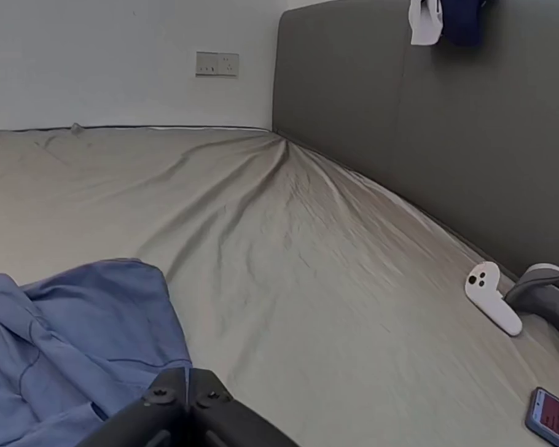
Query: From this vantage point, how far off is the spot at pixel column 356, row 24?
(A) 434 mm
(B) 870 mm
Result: B
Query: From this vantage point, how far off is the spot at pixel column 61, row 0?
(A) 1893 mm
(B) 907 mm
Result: B
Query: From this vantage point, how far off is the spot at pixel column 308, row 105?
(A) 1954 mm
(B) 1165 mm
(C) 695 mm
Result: B
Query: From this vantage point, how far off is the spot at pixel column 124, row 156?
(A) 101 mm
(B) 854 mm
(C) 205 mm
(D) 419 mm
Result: B
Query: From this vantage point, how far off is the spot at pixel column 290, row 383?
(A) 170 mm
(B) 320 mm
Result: B
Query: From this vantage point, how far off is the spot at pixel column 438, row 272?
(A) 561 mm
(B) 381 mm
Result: A
